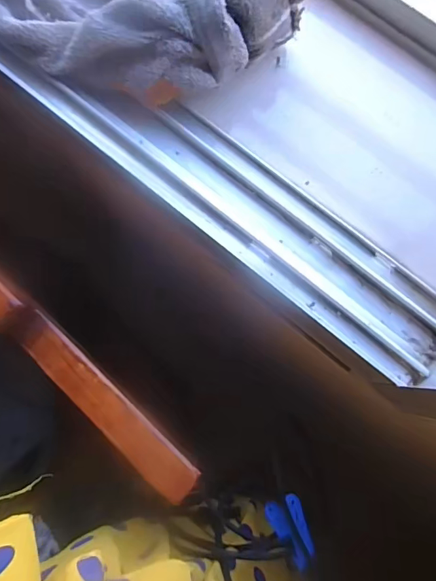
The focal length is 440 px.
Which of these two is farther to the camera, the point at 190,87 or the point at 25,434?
the point at 25,434

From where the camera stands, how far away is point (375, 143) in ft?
1.73

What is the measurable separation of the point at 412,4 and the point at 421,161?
7.10 inches

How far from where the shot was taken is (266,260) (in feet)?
1.02

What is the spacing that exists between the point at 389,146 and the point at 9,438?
2.287 feet

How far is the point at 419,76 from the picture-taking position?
412 mm

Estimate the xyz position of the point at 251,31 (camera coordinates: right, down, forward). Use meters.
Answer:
(0.022, -0.179, 0.305)

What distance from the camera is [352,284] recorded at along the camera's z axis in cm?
32.3

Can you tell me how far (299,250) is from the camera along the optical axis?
1.061 feet

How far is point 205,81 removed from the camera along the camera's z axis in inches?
12.02

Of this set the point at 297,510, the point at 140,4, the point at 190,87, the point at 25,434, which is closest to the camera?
the point at 140,4

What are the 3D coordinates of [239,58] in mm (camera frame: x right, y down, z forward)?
(14, -161, 306)

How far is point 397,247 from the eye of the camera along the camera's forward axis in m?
0.61

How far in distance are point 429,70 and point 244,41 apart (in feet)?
0.63

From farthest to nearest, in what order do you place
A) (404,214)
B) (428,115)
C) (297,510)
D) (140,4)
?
(404,214)
(428,115)
(297,510)
(140,4)

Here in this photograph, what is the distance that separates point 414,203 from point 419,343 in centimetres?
29.4

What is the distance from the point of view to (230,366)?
0.71 metres

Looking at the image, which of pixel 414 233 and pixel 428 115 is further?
pixel 414 233

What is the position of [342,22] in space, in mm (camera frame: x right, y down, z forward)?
(113, -244, 405)

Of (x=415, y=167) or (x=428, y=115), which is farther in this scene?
(x=415, y=167)

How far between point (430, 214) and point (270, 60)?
0.30 m

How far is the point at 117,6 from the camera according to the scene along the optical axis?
0.927 ft

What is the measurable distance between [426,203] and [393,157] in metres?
0.07
